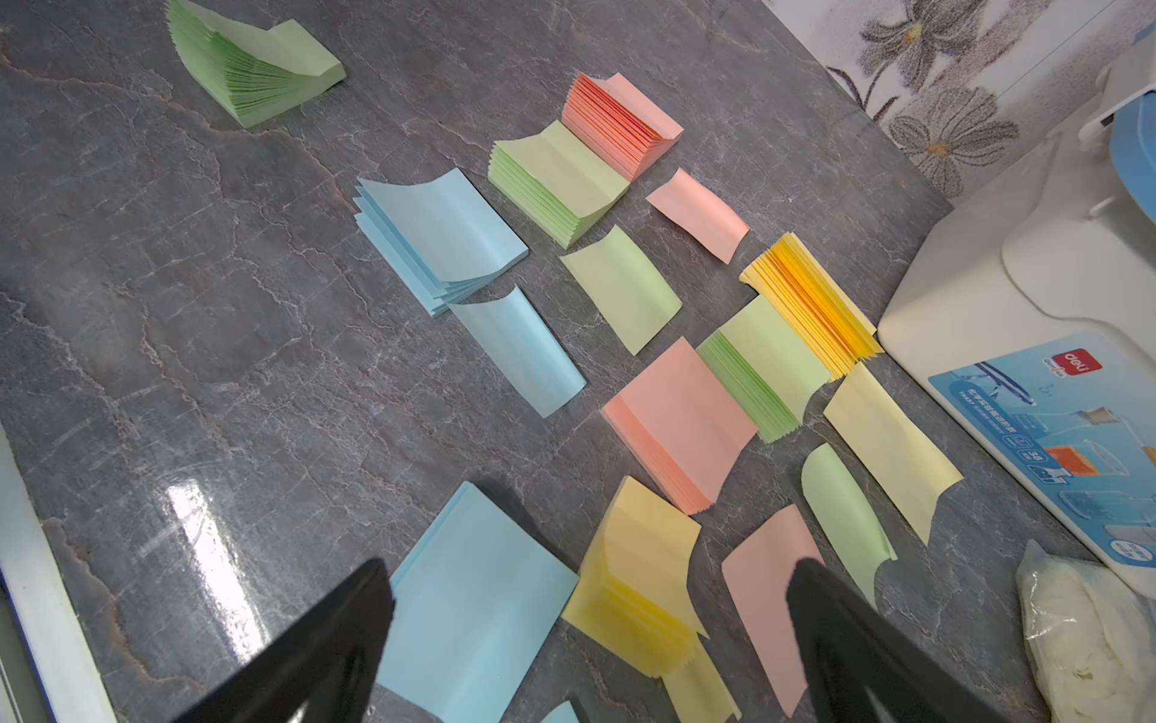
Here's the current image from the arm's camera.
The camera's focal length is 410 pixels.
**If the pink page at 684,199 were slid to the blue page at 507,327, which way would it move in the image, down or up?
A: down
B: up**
A

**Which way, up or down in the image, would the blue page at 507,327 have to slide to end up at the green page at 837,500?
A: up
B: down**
B

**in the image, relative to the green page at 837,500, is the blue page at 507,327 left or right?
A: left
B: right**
A

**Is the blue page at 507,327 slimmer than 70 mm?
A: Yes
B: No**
A

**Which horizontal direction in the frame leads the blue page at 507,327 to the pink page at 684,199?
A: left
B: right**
B

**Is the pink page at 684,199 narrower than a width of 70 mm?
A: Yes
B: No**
A

